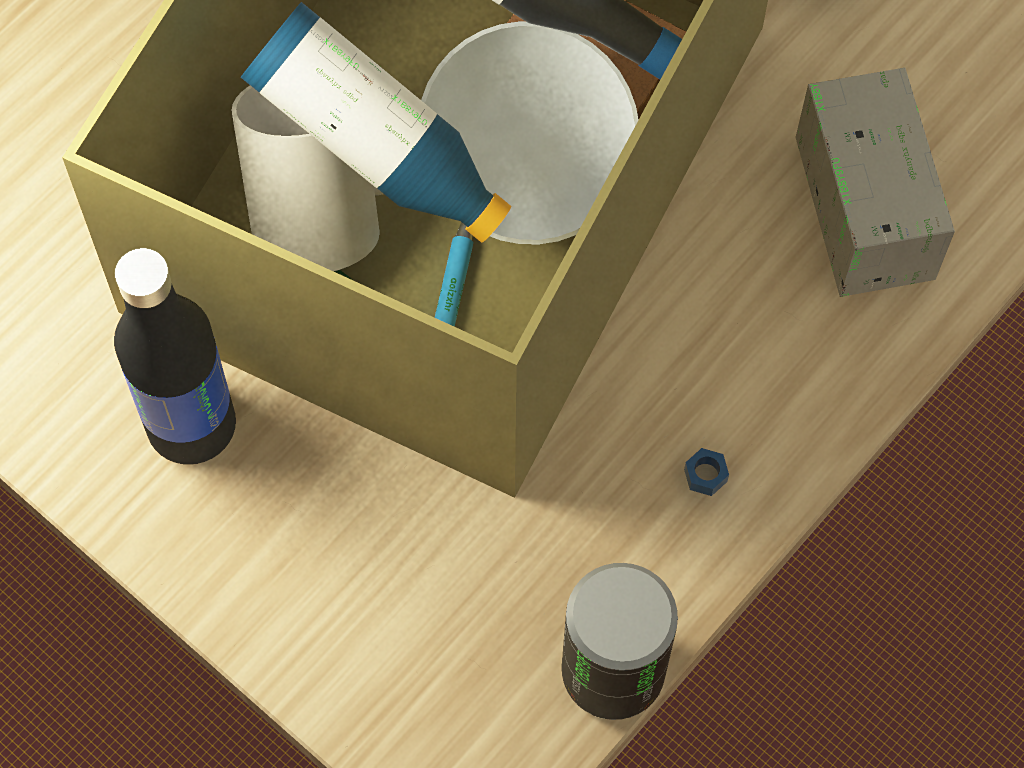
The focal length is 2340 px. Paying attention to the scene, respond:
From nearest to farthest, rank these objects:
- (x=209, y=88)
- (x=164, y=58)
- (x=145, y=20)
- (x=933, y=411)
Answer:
(x=164, y=58) → (x=209, y=88) → (x=145, y=20) → (x=933, y=411)

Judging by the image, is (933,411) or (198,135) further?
(933,411)

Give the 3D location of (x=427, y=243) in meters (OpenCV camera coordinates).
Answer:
(-0.058, -0.096, 1.602)

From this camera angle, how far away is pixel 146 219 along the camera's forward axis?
140.5 centimetres

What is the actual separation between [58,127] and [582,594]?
0.538 metres

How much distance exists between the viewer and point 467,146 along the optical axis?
5.169ft

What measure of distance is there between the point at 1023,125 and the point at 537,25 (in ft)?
1.182

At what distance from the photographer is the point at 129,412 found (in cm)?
155.6

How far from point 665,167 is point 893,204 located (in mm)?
152

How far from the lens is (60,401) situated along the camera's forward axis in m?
1.559

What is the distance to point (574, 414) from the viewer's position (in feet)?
5.106

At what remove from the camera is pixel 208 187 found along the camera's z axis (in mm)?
1618

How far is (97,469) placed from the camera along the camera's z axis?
60.63 inches

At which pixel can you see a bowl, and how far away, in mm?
(536,122), 1584 mm

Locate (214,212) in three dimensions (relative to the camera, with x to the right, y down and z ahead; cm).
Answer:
(-20.5, -11.8, 161.1)

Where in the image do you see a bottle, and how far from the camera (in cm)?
[171, 363], 140.3 cm

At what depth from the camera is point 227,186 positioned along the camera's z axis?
5.310 ft

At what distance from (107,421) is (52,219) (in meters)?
0.158
